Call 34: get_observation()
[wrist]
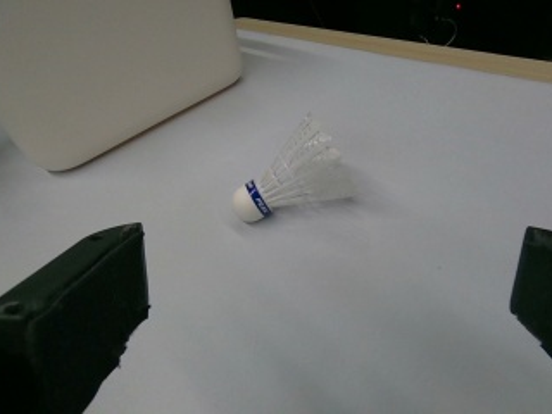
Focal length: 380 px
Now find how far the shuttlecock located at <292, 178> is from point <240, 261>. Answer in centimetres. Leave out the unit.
6

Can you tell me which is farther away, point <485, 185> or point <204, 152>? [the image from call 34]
point <204, 152>

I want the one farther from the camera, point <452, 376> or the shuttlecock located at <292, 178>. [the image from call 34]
shuttlecock located at <292, 178>

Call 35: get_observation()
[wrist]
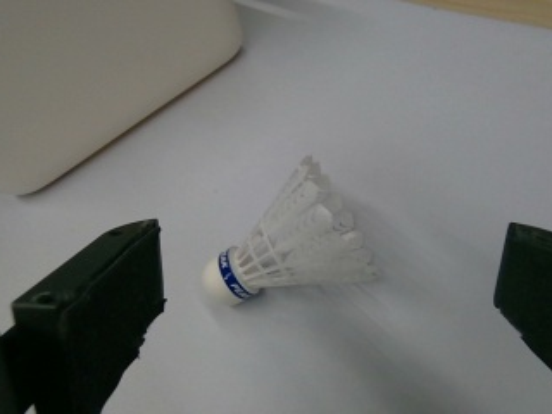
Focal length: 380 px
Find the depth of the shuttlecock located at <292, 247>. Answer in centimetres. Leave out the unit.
15

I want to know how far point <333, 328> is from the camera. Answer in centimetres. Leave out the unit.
17

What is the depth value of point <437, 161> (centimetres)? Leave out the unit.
21

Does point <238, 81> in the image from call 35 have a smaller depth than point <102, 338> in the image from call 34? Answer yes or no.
No

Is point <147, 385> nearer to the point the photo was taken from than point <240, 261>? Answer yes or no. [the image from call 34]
Yes

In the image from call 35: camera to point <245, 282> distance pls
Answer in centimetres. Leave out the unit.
17

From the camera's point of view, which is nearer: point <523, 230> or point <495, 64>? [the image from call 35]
point <523, 230>

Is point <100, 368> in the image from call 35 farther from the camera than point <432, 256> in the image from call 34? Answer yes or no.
No

